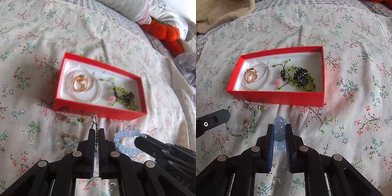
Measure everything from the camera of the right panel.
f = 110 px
Where along the depth axis is the red box at (276, 97), counting from the camera? Measure in mm. Answer in JSON. Answer: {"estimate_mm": 181}
Judging from the image, how far is the surface at (311, 27) from the red box at (276, 97)? Measure in mm. Answer in JSON. Answer: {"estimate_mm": 285}
Verify: the surface at (321, 20) has smaller depth from the camera than the bedspread at (364, 94). Answer in JSON. Answer: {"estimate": false}
